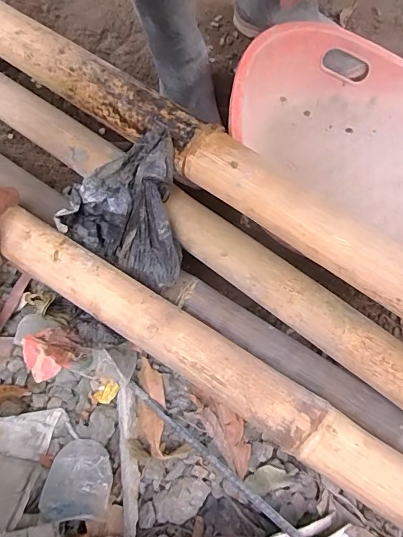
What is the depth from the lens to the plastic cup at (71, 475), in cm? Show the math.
Edges: (77, 438), (77, 520)
Physical size across the view: about 9.7 cm
Size in the image = 520 - 438 = 82 px
Focal length: about 420 px
Depth = focal length * physical size / size in the image = 420 * 9.7 / 82 = 49.7 cm
